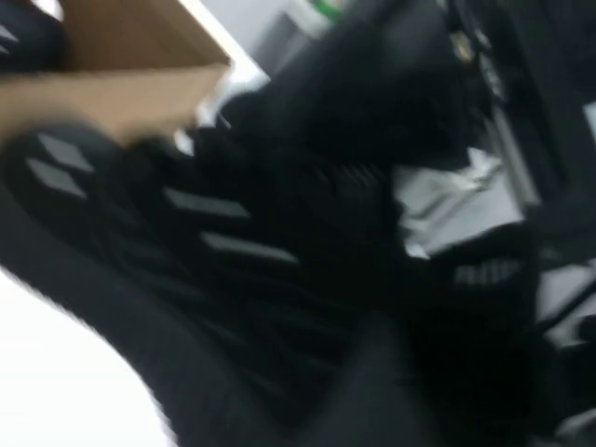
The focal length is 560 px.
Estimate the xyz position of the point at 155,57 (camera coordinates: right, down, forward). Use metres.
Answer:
(-0.112, -0.145, 0.459)

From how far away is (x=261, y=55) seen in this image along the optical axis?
1.404 m

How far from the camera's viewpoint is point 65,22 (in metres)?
0.480

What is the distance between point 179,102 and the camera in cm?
39.3

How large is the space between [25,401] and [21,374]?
0.050 feet

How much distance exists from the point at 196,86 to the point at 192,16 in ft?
0.263

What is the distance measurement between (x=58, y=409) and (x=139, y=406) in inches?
1.90

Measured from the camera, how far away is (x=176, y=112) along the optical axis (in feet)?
1.331

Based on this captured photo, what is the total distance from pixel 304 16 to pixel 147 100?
1.073 m

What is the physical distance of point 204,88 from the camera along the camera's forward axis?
0.404 metres

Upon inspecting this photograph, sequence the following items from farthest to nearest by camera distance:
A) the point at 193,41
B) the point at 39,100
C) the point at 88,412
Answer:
the point at 193,41 > the point at 88,412 > the point at 39,100

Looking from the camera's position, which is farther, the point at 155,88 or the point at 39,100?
the point at 155,88

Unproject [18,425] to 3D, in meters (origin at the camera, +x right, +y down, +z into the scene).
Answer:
(-0.138, 0.094, 0.284)

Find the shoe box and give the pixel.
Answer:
[112,74]

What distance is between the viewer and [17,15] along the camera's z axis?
402 mm

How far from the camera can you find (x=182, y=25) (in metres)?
0.442

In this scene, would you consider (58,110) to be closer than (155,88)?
Yes

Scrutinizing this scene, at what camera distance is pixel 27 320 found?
323 mm
